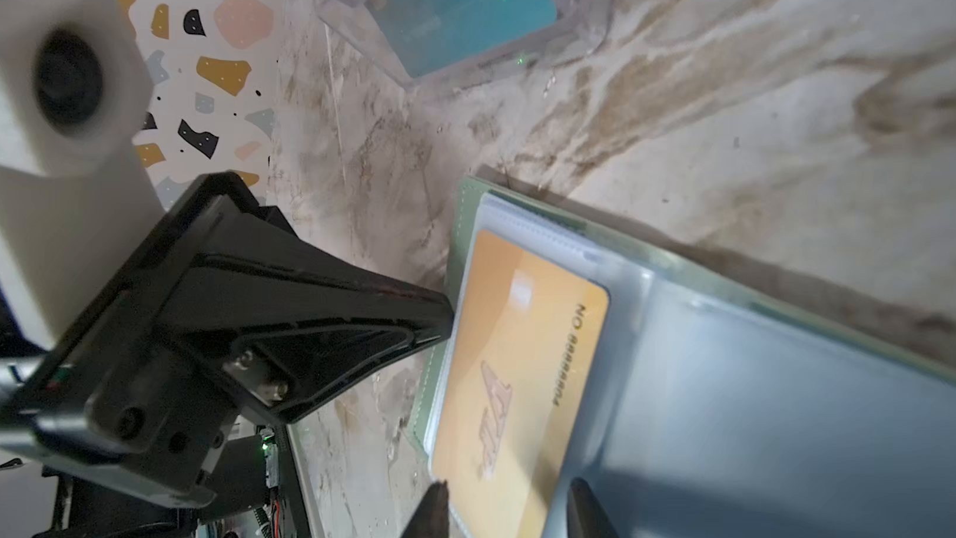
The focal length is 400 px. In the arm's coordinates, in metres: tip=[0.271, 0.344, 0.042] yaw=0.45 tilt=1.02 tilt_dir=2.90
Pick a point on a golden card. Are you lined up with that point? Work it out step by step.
Golden card: at (520, 379)
Going straight down, the gripper lands at: (538, 489)
Gap right in the image: about -0.006 m
Gap up in the image: about 0.025 m
Image right, in the arm's axes = (cos(yaw), sin(yaw)) = (cos(0.45), sin(0.45)) = (0.900, 0.435)
Image up, in the arm's axes = (-sin(yaw), cos(yaw)) = (-0.435, 0.900)
Move = gap right * image right + gap up * image up = -0.006 * (0.900, 0.435) + 0.025 * (-0.435, 0.900) = (-0.016, 0.020) m
New position = tip + move = (0.271, 0.344) + (-0.016, 0.020) = (0.255, 0.364) m
Length of the move = sqrt((-0.016)^2 + 0.020^2) = 0.026 m
Lined up (within 0.02 m)? 0.026 >= 0.02, so no
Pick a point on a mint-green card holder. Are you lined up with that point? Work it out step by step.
Mint-green card holder: at (808, 446)
Going straight down, the gripper lands at: (538, 489)
Gap right in the image: about 0.057 m
Gap up in the image: about 0.021 m
Image right, in the arm's axes = (cos(yaw), sin(yaw)) = (cos(0.45), sin(0.45)) = (0.900, 0.435)
Image up, in the arm's axes = (-sin(yaw), cos(yaw)) = (-0.435, 0.900)
Move = gap right * image right + gap up * image up = 0.057 * (0.900, 0.435) + 0.021 * (-0.435, 0.900) = (0.042, 0.044) m
New position = tip + move = (0.271, 0.344) + (0.042, 0.044) = (0.313, 0.388) m
Length of the move = sqrt(0.042^2 + 0.044^2) = 0.061 m
Lined up (within 0.02 m)? 0.061 >= 0.02, so no
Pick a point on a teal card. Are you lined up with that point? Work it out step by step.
Teal card: at (471, 6)
Going straight down, the gripper lands at: (538, 489)
Gap right in the image: about -0.012 m
Gap up in the image: about 0.125 m
Image right, in the arm's axes = (cos(yaw), sin(yaw)) = (cos(0.45), sin(0.45)) = (0.900, 0.435)
Image up, in the arm's axes = (-sin(yaw), cos(yaw)) = (-0.435, 0.900)
Move = gap right * image right + gap up * image up = -0.012 * (0.900, 0.435) + 0.125 * (-0.435, 0.900) = (-0.065, 0.107) m
New position = tip + move = (0.271, 0.344) + (-0.065, 0.107) = (0.206, 0.451) m
Length of the move = sqrt((-0.065)^2 + 0.107^2) = 0.125 m
Lined up (within 0.02 m)? 0.125 >= 0.02, so no
